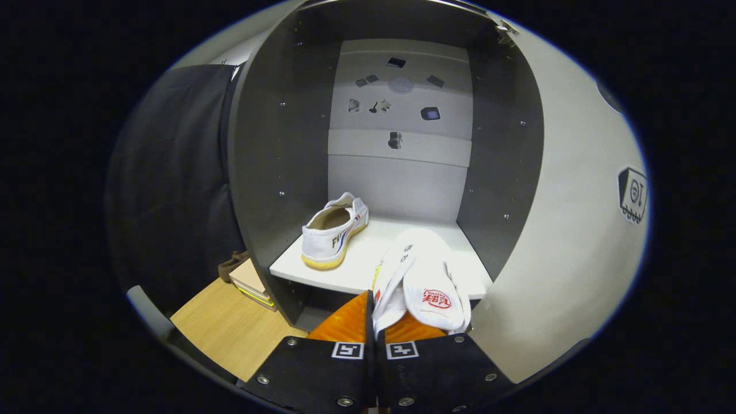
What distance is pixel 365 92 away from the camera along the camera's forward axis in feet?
1.186

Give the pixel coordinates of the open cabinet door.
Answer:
(570, 230)

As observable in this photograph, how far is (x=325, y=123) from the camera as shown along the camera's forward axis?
0.372 m

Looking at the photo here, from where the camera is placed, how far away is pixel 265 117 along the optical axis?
0.183m

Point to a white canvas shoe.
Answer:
(429, 276)

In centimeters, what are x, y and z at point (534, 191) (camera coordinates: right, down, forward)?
(18.2, -3.0, 15.4)

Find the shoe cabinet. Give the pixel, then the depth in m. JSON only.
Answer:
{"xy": [275, 149], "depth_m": 0.226}

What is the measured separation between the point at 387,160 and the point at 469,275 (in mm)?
320

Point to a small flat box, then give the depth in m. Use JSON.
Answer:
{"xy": [250, 282], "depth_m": 0.413}

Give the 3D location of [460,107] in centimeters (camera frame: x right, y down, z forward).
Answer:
(20.8, -29.1, 34.3)

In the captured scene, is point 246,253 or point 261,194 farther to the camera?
point 246,253

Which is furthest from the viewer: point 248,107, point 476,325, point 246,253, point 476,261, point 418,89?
point 246,253

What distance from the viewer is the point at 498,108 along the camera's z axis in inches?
8.53

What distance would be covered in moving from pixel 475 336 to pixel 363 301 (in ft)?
0.674

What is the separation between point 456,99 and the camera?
338 mm

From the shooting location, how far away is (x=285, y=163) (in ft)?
0.848

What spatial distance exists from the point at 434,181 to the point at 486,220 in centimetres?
17.7

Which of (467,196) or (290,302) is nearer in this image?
(290,302)

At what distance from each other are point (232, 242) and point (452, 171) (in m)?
1.084

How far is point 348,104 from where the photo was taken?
375 millimetres

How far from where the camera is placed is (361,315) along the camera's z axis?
100 mm

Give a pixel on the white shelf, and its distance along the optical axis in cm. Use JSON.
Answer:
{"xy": [351, 267], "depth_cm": 25.8}
